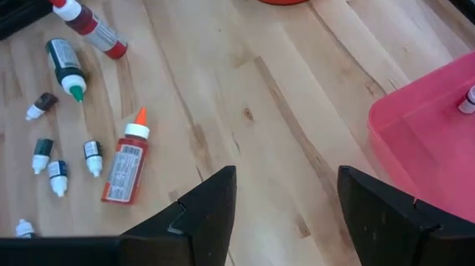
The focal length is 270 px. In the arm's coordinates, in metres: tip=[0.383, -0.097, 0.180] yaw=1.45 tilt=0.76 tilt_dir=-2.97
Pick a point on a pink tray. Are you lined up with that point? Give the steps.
Pink tray: at (469, 160)
Where the gripper would land if lowered vertically: (325, 215)
Gap right in the image ≈ 0.142 m
Gap up in the image ≈ 0.048 m
Image right, in the arm's axes = (cos(yaw), sin(yaw)) = (cos(1.45), sin(1.45)) = (0.121, 0.993)
Image up, in the arm's axes = (-sin(yaw), cos(yaw)) = (-0.993, 0.121)
Move = gap right × image right + gap up × image up = 0.142 × (0.121, 0.993) + 0.048 × (-0.993, 0.121) = (-0.030, 0.147) m
New position = tip + move = (0.383, -0.097) + (-0.030, 0.147) = (0.353, 0.050) m
Distance to move = √((-0.030)² + 0.147²) = 0.150 m
Lined up (within 0.02 m)? 0.150 ≥ 0.02, so no
